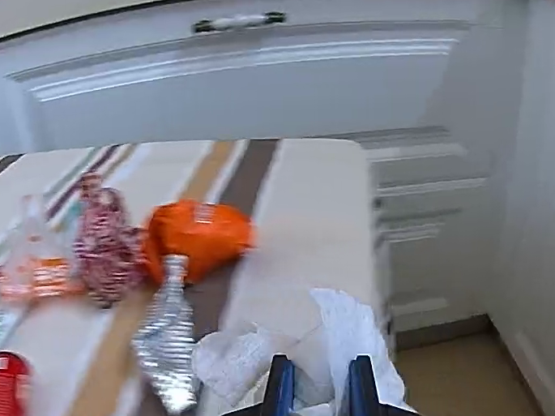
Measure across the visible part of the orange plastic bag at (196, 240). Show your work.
Real size ≈ 6.0 cm
Opposite edges: (142, 243), (254, 238)
Size in the image = √((254 - 142)² + (243 - 238)²) = 112 px
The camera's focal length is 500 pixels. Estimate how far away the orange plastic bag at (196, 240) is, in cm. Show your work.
Depth = focal length · real size / size in the image = 500 · 6.0 / 112 = 26.8 cm
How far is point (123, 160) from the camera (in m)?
0.42
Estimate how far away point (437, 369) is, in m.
0.97
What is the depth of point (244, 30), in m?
0.61
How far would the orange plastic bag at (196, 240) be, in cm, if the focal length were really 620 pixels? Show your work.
Depth = focal length · real size / size in the image = 620 · 6.0 / 112 = 33.2 cm
